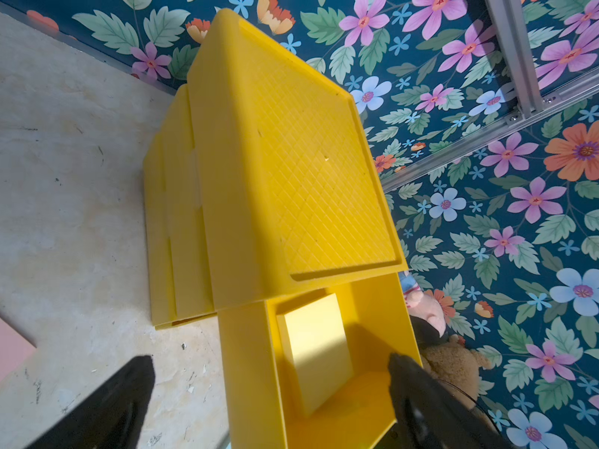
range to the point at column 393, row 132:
65.7 cm
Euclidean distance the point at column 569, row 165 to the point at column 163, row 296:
82.2 cm
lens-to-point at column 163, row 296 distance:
24.5 cm
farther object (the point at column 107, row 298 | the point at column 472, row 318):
the point at column 472, row 318
